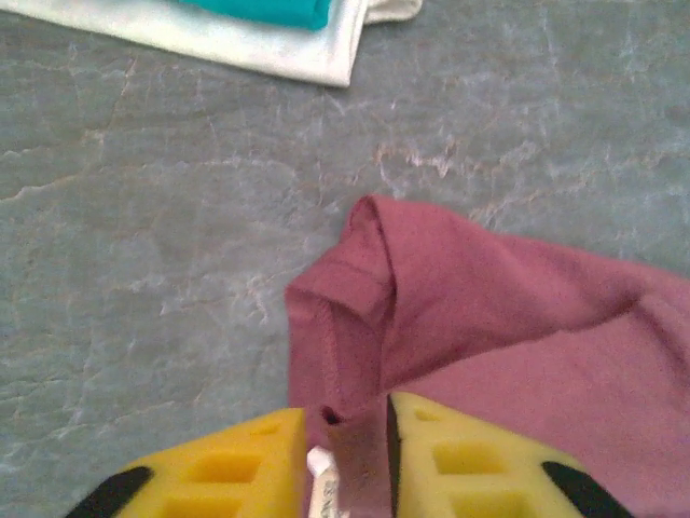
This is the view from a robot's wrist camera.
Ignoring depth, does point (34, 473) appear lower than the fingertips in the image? yes
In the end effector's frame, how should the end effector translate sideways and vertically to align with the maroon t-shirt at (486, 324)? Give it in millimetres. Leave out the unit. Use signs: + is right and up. +61, -32
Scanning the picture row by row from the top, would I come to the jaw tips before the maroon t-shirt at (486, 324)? no
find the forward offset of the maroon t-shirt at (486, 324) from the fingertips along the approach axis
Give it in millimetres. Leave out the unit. 83
